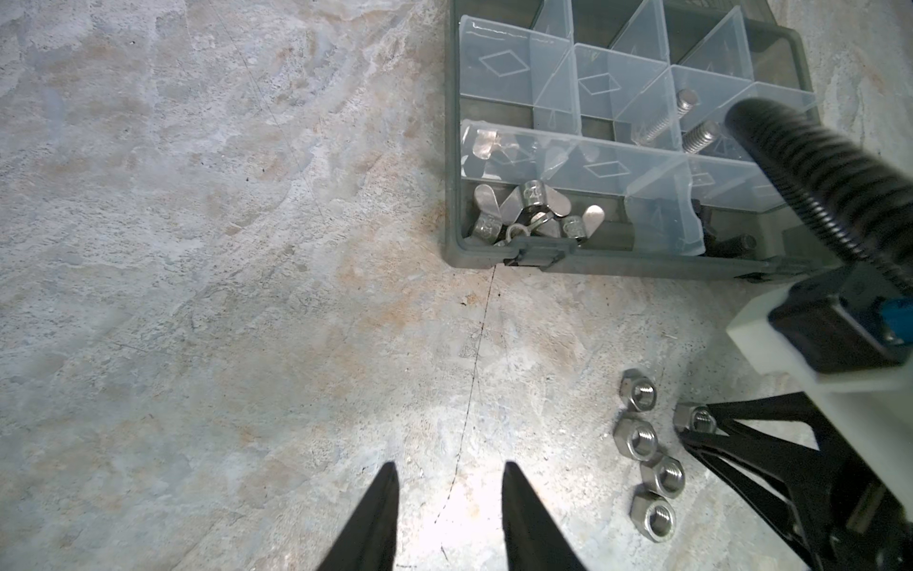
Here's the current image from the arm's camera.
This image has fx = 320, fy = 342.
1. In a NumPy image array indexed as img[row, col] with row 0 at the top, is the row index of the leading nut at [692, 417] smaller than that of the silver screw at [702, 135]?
No.
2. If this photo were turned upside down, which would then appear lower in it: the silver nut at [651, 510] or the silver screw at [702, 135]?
The silver screw.
